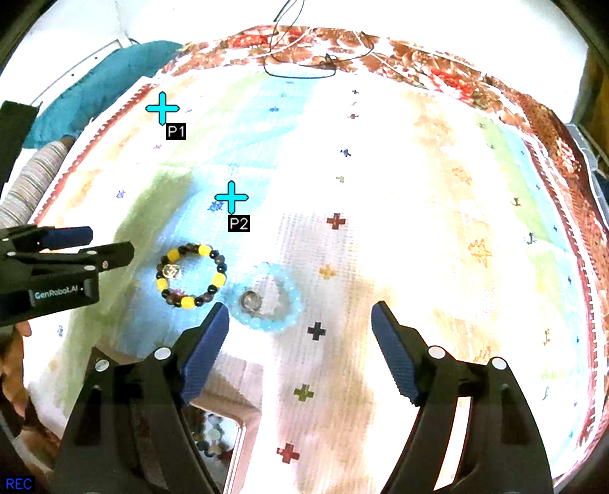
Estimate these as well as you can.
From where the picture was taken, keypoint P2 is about 11 inches away.
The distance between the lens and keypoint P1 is 16 inches.
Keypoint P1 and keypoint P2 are 15 inches apart.
